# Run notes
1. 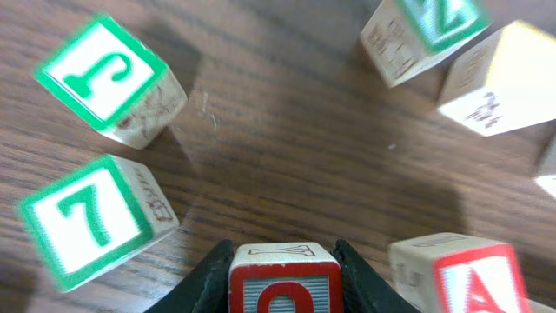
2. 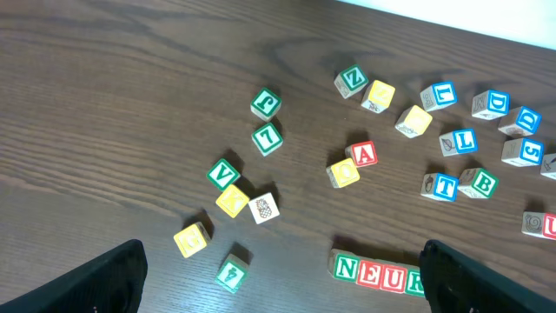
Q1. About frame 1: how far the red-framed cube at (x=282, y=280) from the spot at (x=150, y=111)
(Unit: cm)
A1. 7.2 cm

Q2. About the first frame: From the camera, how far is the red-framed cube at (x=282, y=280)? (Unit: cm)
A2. 7.2 cm

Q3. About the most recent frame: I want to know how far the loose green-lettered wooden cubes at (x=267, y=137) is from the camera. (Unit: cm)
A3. 35.6 cm

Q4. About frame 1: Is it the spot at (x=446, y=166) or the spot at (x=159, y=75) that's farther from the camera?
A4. The spot at (x=446, y=166)

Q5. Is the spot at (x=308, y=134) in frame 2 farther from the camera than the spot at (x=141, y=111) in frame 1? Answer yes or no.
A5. Yes

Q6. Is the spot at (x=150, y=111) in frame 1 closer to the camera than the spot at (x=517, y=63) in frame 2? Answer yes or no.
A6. Yes

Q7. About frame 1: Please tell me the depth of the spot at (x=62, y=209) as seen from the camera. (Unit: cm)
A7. 8.2 cm

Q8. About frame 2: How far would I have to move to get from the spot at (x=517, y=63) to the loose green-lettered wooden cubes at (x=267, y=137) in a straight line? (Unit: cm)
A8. 40.1 cm

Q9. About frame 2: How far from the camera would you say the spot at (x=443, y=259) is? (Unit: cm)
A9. 8.0 cm

